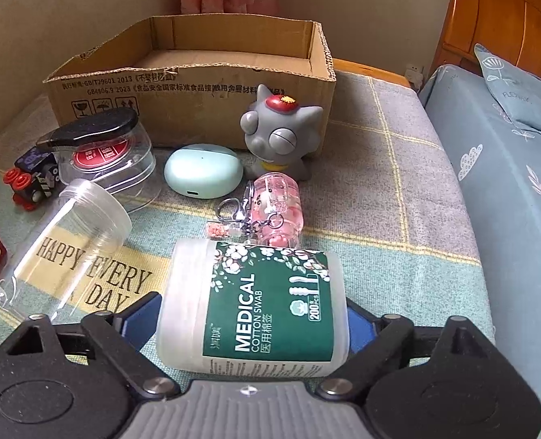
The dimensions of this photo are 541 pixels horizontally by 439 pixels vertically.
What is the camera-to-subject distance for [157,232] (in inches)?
7.86

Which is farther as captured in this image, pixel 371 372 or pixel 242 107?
pixel 242 107

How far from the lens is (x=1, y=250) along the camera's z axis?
0.167 m

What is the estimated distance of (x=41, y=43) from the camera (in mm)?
310

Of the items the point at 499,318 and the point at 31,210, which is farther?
the point at 499,318

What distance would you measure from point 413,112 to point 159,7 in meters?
0.660

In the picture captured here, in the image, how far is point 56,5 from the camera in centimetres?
30.2

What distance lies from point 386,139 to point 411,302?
0.188 m

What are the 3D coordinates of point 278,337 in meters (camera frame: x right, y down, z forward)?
(0.004, 0.046, 0.113)

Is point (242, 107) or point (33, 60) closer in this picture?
point (242, 107)

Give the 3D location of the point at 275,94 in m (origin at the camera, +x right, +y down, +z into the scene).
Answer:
(0.005, -0.093, 0.212)

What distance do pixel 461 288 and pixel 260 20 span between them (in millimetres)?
410

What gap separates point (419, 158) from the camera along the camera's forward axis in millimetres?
286

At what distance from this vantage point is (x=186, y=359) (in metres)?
0.106

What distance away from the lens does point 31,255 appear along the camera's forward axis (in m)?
0.129

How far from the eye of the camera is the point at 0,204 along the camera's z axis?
20.1cm

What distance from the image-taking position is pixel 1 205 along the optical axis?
0.200 metres

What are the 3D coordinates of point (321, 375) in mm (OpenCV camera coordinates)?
(22, 65, 114)

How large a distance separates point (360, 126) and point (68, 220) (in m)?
0.290

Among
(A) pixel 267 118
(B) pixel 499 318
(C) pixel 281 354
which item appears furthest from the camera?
(B) pixel 499 318

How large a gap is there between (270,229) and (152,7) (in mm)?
716

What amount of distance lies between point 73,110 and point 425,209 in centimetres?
32.6

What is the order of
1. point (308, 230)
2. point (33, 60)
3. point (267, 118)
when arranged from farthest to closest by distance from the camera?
1. point (33, 60)
2. point (308, 230)
3. point (267, 118)
